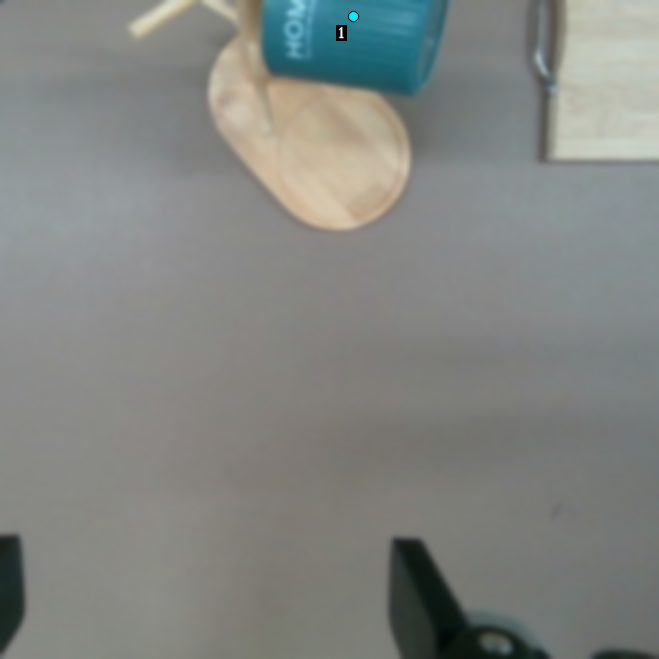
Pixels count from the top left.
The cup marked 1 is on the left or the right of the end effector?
right
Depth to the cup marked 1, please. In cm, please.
36cm
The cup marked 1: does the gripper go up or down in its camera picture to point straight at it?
up
